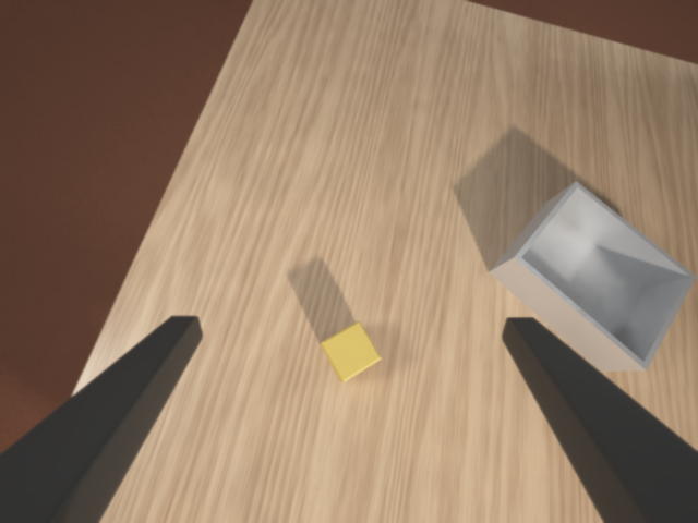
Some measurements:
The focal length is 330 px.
1. Which one's further back, the block seen at (350,351) or the tray seen at (596,280)?
Probably the tray.
2. Would you say pixel (697,423) is behind pixel (596,183), depth-wise, from the camera's view? Answer yes or no.
No
3. In this picture, how far from the camera is pixel (485,112)?
Its depth is about 36.3 cm.
